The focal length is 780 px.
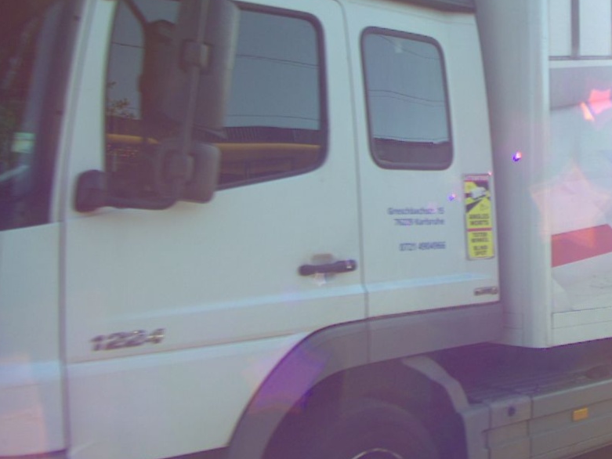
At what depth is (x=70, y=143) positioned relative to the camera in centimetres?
239

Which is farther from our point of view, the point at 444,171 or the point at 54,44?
the point at 444,171

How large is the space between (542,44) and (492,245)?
3.05ft

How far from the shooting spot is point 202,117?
8.13ft

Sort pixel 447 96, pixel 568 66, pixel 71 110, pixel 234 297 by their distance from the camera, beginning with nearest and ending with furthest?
1. pixel 71 110
2. pixel 234 297
3. pixel 447 96
4. pixel 568 66

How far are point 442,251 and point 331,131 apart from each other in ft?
2.38

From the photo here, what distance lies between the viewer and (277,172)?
283cm

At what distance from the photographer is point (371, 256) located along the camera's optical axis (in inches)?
121

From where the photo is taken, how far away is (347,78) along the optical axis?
122 inches

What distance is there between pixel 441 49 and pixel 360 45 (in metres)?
0.46

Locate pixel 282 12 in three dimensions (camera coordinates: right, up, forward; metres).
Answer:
(-0.08, 0.77, 2.88)

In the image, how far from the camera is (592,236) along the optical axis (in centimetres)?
371

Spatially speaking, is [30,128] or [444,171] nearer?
[30,128]

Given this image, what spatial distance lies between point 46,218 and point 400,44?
1.61 m

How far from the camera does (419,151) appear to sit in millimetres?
3262

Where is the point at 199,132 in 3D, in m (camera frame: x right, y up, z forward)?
(-0.35, 0.31, 2.64)

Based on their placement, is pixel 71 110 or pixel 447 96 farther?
pixel 447 96

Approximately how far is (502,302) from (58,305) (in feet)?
6.38

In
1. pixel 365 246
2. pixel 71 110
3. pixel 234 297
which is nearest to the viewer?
pixel 71 110

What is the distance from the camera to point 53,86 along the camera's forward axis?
242 cm

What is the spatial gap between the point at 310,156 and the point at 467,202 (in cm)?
79

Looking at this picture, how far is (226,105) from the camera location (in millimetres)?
2578

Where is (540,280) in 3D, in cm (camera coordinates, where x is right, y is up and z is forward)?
(109, -23, 352)
